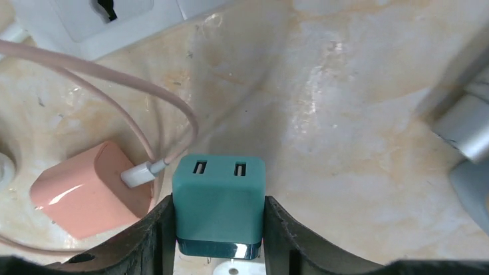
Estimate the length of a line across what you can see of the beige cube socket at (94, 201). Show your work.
Real span ≈ 4.1 cm
Endpoints: (74, 157), (108, 229)
Span in pixels = √((108 − 74)² + (229 − 157)²) = 80 px
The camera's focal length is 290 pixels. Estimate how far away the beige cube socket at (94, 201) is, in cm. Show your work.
Distance = focal length × real span ÷ span in pixels = 290 × 4.1 ÷ 80 = 14.9 cm
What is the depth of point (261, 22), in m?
0.124
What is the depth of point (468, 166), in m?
0.144
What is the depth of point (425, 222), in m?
0.169
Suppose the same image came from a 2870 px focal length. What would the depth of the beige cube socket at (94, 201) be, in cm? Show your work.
Distance = focal length × real span ÷ span in pixels = 2870 × 4.1 ÷ 80 = 147.1 cm
